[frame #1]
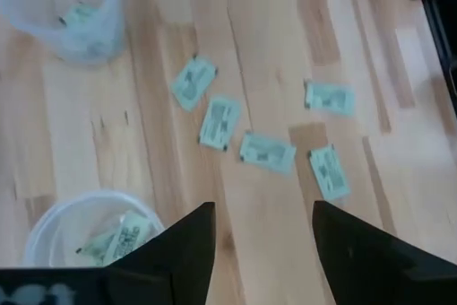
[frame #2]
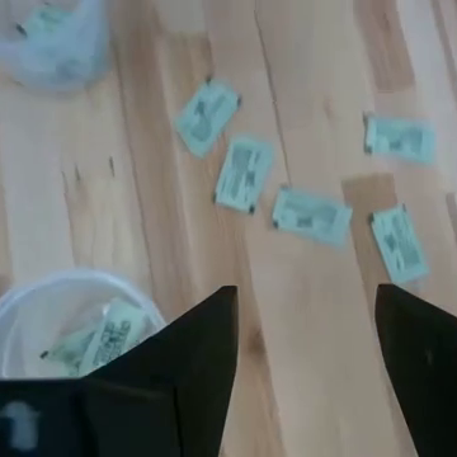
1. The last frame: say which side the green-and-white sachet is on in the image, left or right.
right
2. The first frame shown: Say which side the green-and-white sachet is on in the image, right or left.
right
